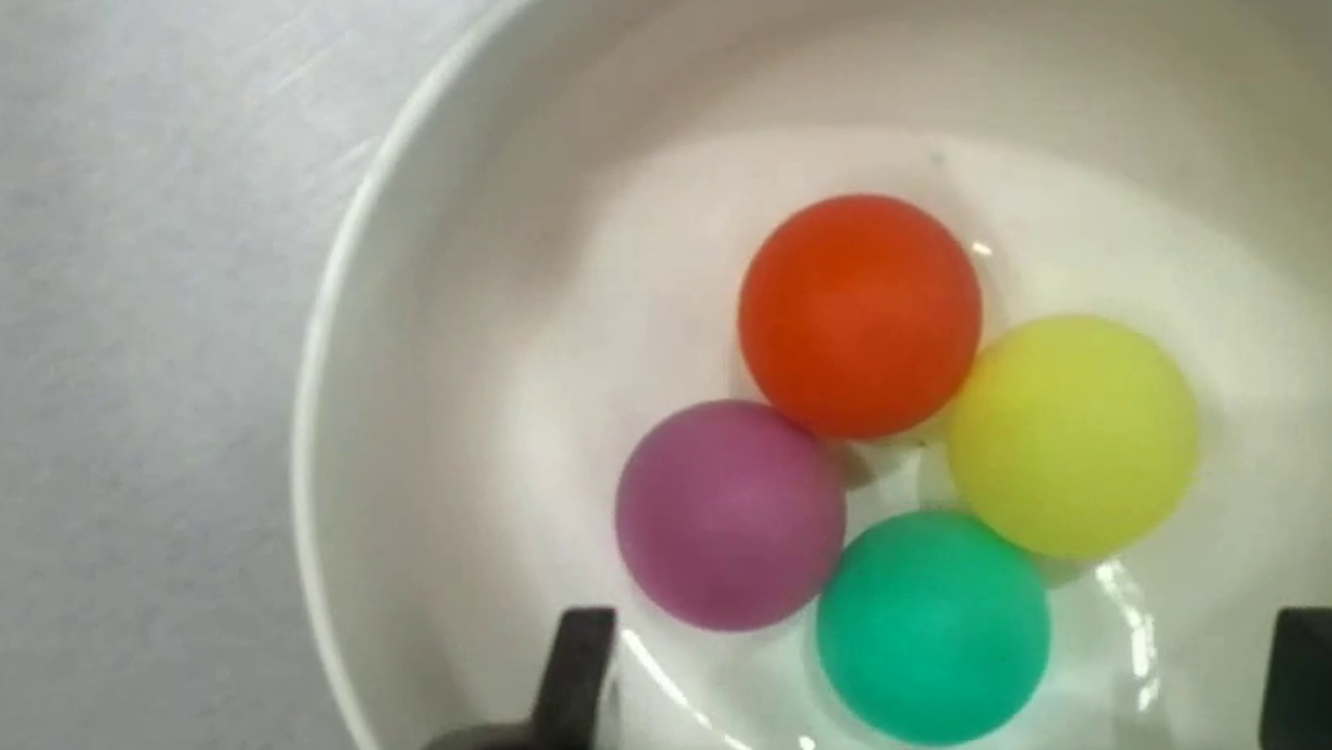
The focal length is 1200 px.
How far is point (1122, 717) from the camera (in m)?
0.216
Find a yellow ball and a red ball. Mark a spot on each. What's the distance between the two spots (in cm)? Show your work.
Yellow ball: at (1075, 437), depth: about 18.4 cm
Red ball: at (862, 315), depth: about 18.4 cm
Offset across the image: about 3.7 cm
Depth offset = 18.4 - 18.4 = 0.0 cm
Distance = sqrt(offset across the image^2 + depth offset^2) = sqrt(3.7^2 + 0.0^2) = 3.7 cm
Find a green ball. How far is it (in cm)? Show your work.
Position in the image: (934, 626)
Edge pixels: (830, 577), (1040, 682)
Apparent span = sqrt((1040 - 830)^2 + (682 - 577)^2) = 235 px
True span: about 3.7 cm
Depth = focal length * true span / apparent span = 1200 * 3.7 / 235 = 18.9 cm
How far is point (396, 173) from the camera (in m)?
0.158
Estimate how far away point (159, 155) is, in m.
0.233
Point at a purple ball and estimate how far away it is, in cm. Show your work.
Position in the image: (730, 514)
Edge pixels: (625, 464), (830, 567)
Apparent span = sqrt((830 - 625)^2 + (567 - 464)^2) = 229 px
True span: about 3.8 cm
Depth = focal length * true span / apparent span = 1200 * 3.8 / 229 = 19.9 cm
